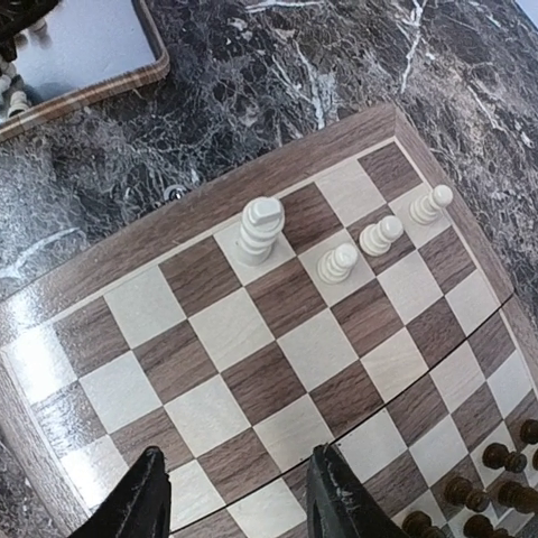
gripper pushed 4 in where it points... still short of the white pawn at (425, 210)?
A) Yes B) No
A

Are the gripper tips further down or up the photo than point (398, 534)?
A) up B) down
A

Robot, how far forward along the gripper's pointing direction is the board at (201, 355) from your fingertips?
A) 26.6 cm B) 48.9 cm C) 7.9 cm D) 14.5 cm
C

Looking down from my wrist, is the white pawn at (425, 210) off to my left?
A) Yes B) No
B

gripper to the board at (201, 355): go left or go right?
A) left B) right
A

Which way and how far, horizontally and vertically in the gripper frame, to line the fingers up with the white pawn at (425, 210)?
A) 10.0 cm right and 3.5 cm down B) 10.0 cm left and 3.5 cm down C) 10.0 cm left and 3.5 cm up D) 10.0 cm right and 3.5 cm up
D

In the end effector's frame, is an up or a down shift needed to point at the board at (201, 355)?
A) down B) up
A

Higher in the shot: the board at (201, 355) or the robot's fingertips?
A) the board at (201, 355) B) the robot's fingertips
A

